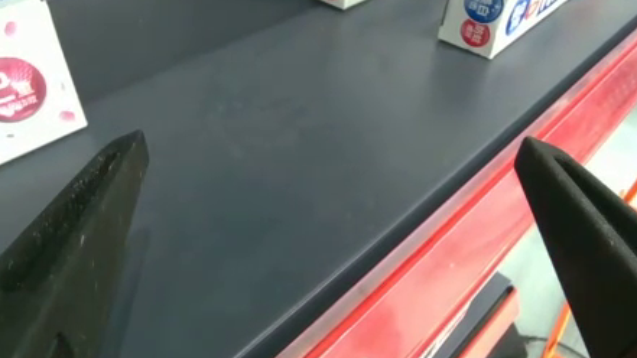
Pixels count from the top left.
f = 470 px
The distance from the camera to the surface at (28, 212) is 0.19 metres.
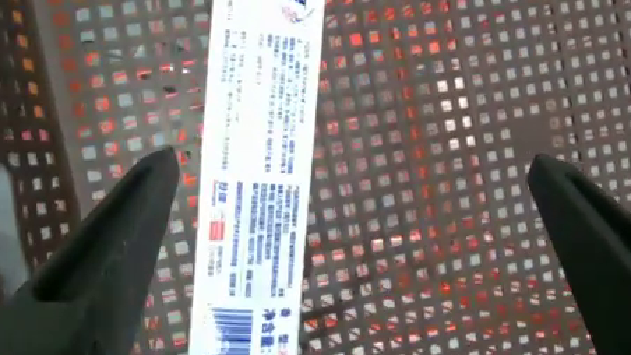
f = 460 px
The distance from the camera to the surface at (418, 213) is 0.25 metres.
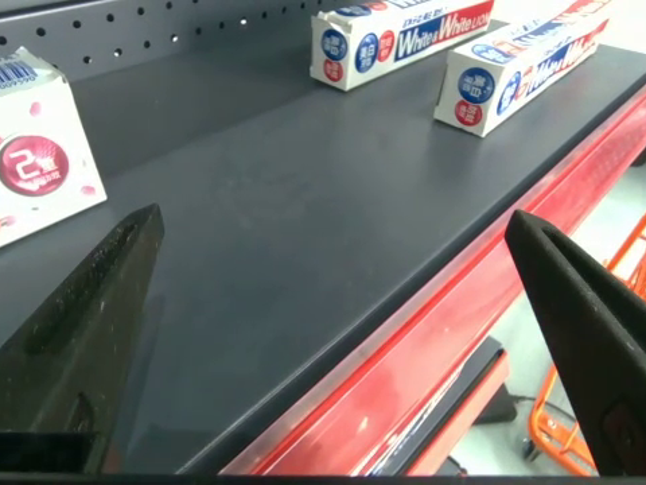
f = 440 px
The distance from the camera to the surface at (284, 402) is 0.15 metres.
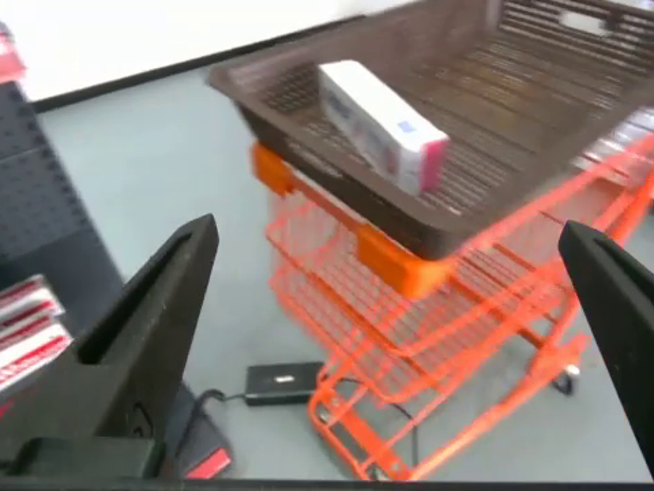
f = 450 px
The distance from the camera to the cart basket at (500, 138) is 0.47 metres.
